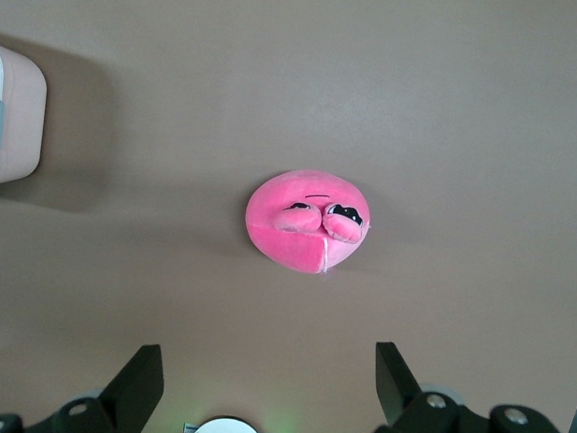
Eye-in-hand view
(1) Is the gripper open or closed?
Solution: Open
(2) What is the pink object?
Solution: It is a soft plush toy with a stitched face.
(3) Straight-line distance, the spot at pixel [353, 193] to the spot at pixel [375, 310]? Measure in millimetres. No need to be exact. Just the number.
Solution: 255
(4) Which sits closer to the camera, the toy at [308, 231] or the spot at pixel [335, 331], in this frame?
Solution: toy at [308, 231]
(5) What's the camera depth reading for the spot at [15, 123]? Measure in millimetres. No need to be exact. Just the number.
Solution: 549
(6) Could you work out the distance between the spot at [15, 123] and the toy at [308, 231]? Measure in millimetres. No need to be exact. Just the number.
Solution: 477
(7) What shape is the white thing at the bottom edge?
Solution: Rounded, like part of a circle
